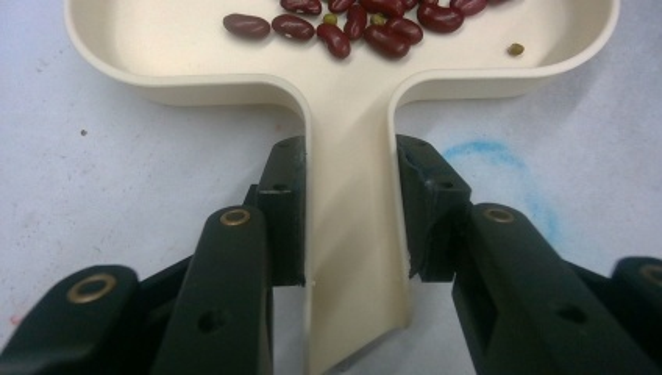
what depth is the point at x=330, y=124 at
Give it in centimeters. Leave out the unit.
11.1
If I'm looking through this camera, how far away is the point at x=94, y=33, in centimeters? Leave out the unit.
11.0
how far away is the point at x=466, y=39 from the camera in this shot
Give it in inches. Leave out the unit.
4.7
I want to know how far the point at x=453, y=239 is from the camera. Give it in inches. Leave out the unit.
3.1
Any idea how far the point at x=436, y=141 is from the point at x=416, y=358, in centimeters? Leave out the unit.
7.2
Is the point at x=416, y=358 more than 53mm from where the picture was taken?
Yes
